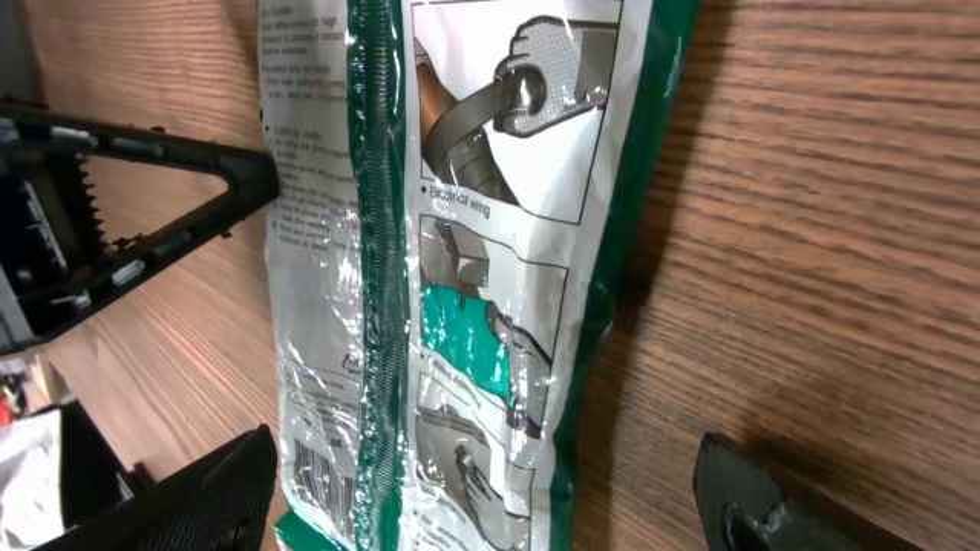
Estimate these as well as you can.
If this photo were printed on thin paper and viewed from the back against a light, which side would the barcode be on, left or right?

right

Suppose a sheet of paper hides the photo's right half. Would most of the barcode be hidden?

no

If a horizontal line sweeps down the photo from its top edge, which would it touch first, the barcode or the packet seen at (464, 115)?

the packet

